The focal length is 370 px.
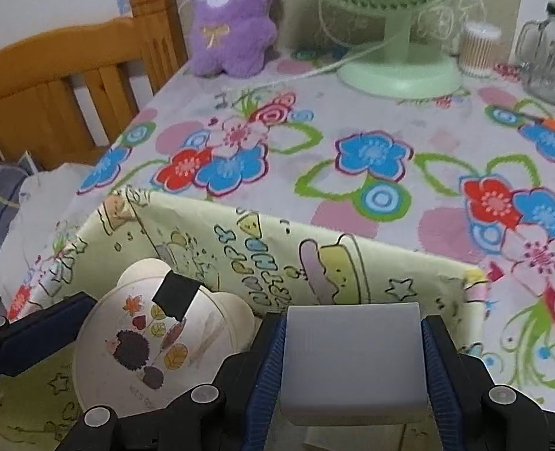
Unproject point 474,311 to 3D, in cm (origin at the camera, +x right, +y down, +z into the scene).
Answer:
(7.2, 3.3, 12.0)

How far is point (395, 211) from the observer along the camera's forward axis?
0.952ft

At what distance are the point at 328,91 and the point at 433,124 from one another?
0.144 metres

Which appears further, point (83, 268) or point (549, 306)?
point (549, 306)

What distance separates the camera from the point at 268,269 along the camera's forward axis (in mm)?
184

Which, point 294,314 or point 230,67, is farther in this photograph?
point 230,67

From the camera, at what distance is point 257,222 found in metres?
0.168

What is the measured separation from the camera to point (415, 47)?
48.1cm

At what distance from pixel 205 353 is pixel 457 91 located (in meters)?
0.451

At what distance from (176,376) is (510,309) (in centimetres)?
21.6

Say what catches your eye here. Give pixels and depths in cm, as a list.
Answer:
- white block [354,366]: 10.4 cm
- purple plush toy [234,1]: 44.2 cm
- table [375,193]: 30.8 cm

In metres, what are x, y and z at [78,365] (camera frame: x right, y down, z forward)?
(-0.086, 0.056, 0.130)

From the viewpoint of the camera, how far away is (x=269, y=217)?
0.542 feet

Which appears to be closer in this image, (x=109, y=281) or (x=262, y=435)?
(x=262, y=435)

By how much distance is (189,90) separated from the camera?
0.506 meters

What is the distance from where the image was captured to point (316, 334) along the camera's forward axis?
0.113 metres

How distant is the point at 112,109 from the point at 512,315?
30.03 inches

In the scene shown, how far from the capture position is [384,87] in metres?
0.421
